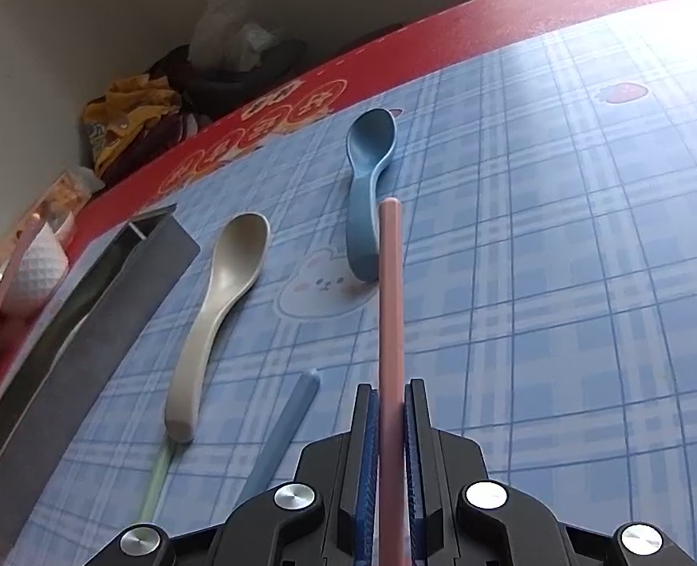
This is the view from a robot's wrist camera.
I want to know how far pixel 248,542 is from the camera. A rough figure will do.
0.07 m.
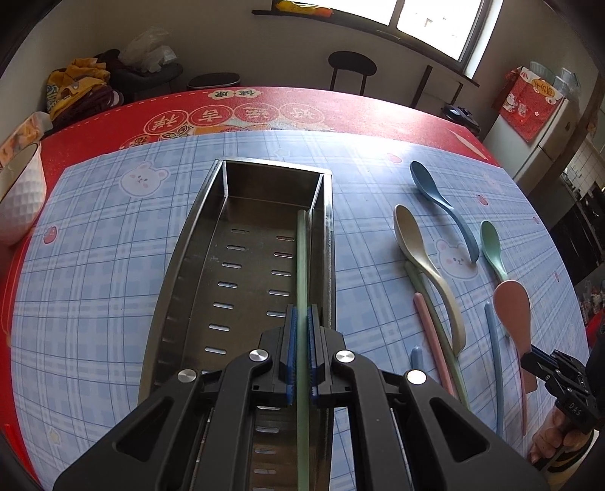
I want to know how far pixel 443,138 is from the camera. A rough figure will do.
0.41 m.
